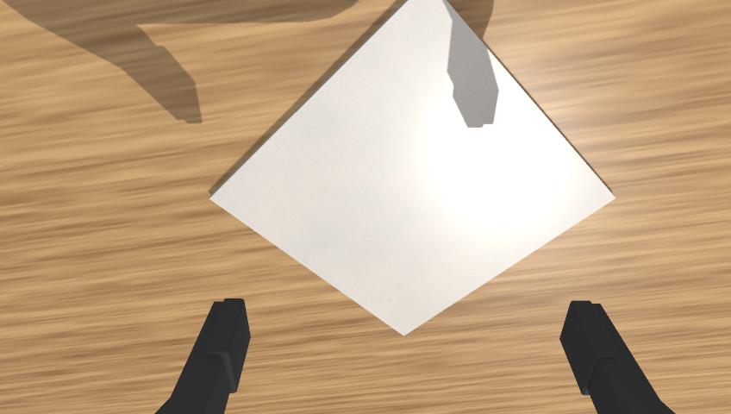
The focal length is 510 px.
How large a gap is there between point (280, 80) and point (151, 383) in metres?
0.176

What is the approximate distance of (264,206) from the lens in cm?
19.1

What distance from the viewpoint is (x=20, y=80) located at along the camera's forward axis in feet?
0.541

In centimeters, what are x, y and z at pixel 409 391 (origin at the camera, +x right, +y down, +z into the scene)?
(2.3, 9.4, 26.0)

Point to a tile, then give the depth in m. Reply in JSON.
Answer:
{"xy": [414, 172], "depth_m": 0.183}

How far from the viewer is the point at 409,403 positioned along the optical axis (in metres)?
0.266

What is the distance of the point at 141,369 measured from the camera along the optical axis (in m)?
0.249

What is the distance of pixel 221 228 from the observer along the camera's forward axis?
0.200 m

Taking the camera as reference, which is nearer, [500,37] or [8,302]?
[500,37]

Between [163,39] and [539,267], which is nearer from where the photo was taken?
[163,39]

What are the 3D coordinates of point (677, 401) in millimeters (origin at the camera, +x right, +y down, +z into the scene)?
(164, 102, 268)

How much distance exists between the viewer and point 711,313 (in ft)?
0.754

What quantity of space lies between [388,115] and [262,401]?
0.566 feet

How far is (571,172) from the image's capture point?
0.183 metres

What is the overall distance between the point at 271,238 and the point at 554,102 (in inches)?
4.50

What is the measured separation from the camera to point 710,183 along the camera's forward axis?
19.0 centimetres

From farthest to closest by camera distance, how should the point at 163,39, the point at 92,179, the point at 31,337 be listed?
1. the point at 31,337
2. the point at 92,179
3. the point at 163,39

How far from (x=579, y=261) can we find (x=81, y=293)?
0.211 metres
